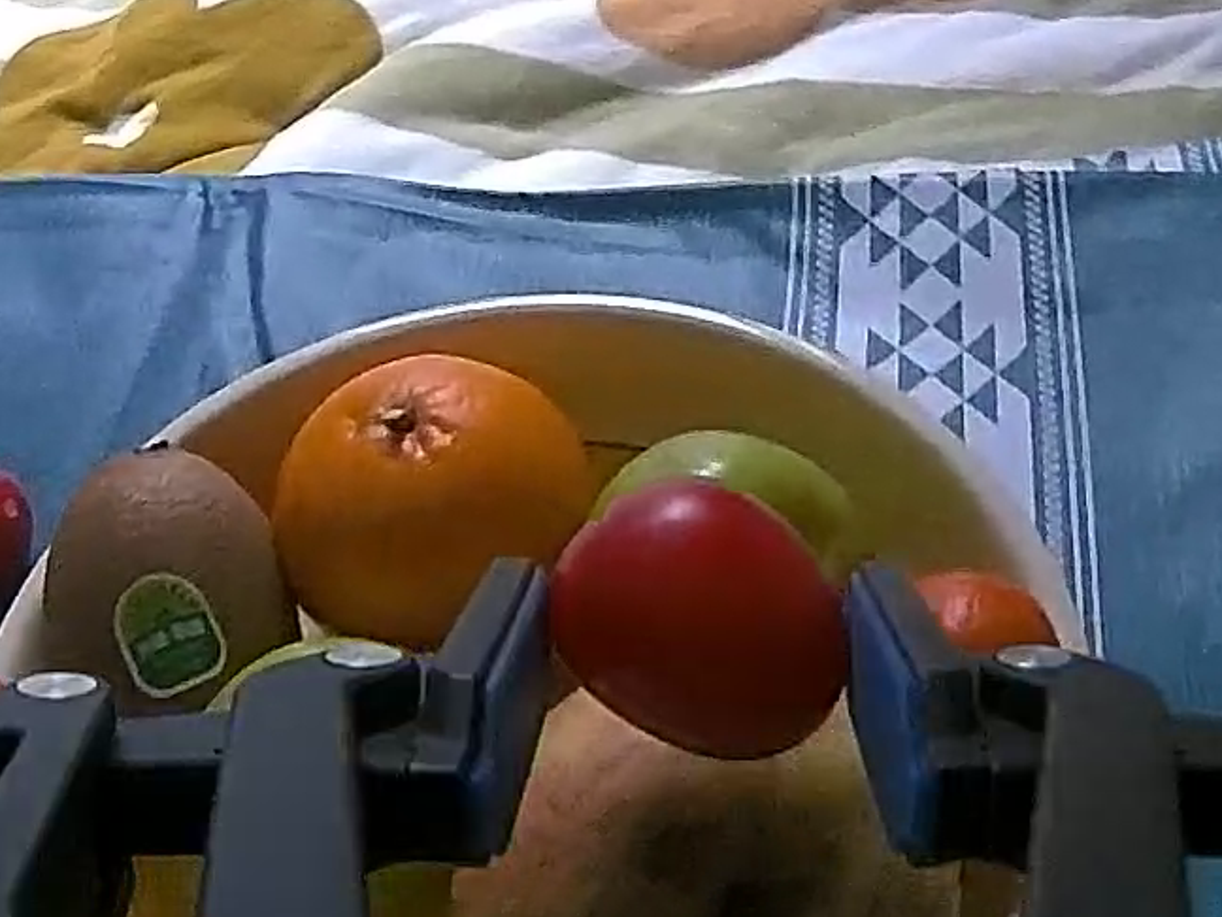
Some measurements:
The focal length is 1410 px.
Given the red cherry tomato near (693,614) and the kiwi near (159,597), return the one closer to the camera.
The red cherry tomato.
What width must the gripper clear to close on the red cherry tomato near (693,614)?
Around 30 millimetres.
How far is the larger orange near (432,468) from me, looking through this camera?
Around 243 millimetres.
